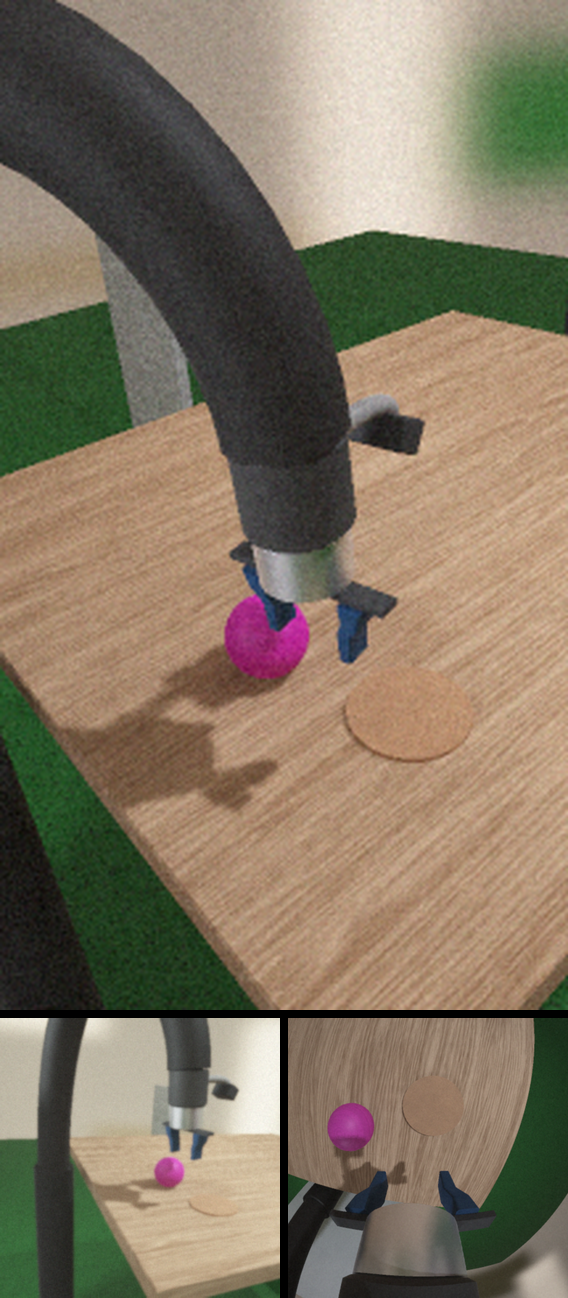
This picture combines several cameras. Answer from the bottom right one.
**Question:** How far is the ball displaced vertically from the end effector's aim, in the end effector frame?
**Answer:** up by 0.042 m

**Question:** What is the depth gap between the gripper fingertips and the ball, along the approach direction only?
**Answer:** about 0.038 m

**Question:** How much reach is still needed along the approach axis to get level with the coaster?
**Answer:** about 0.100 m

